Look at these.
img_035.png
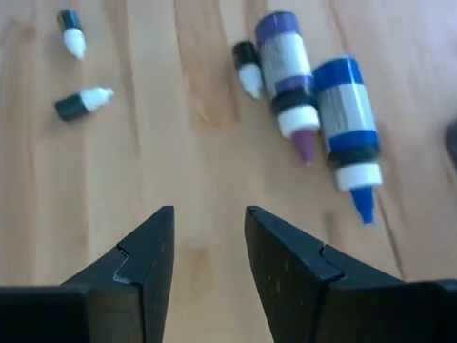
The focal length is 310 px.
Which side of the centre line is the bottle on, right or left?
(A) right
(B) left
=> (A) right
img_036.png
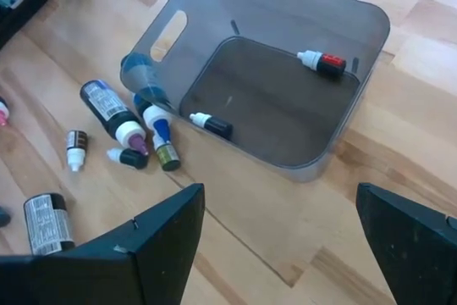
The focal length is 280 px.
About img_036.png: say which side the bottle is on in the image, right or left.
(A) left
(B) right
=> (A) left
